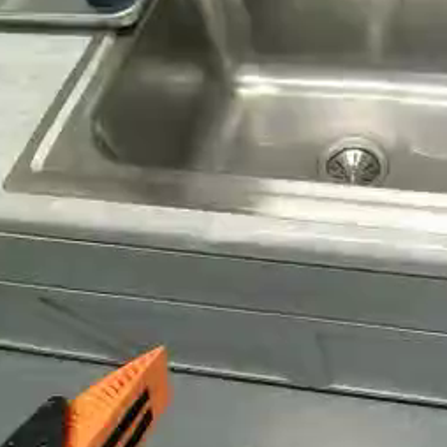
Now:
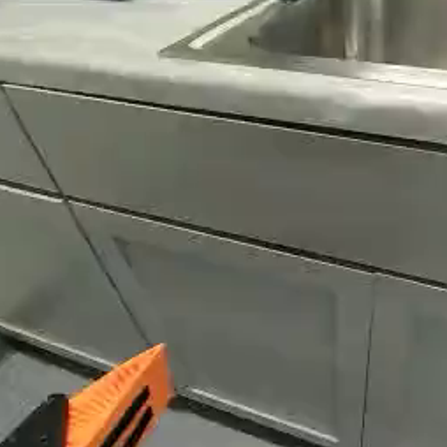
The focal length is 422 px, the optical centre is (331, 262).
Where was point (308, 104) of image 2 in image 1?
[166, 238]
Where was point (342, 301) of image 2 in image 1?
[253, 325]
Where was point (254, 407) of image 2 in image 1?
[211, 366]
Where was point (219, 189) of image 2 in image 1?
[112, 277]
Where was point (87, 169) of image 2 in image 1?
out of view
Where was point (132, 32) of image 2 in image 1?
out of view
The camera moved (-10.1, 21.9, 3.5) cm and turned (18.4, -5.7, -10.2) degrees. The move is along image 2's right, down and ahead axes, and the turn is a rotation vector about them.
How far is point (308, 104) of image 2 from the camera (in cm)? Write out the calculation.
Same point in image 1: (166, 238)
Lens distortion: small
Corrected for the turn = (166, 238) rotated by (-18.4, 5.7, 10.2) degrees = (204, 349)
Disparity in y = 349 - 104 = 245 px
Pixels from centre = 349 - 262 = 87 px
Depth = (focal length * move down - pixels from centre * move ahead) / disparity = (422 * 21.9 - 87 * 3.5) / 245 = (9241.8 - 304.5) / 245 = 8937.3 / 245 = 36.5 cm
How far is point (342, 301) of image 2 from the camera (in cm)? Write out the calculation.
Same point in image 1: (253, 325)
Lens distortion: small
Corrected for the turn = (253, 325) rotated by (-18.4, 5.7, 10.2) degrees = (267, 460)
Disparity in y = 460 - 301 = 159 px
Pixels from centre = 460 - 262 = 198 px
Depth = (focal length * move down - pixels from centre * move ahead) / disparity = (422 * 21.9 - 198 * 3.5) / 159 = (9241.8 - 693) / 159 = 8548.8 / 159 = 53.8 cm
